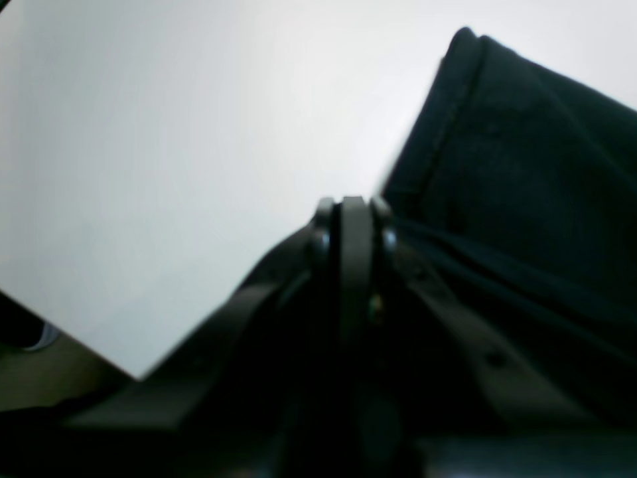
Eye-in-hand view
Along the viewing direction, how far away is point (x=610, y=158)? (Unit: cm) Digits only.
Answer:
15.1
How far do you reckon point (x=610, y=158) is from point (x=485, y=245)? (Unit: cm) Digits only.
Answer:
7.1
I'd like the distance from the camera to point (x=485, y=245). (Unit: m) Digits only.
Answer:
0.148
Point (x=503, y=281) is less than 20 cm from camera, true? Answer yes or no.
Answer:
yes
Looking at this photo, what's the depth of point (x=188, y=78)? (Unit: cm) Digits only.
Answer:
17.4
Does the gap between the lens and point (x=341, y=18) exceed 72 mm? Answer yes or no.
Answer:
yes
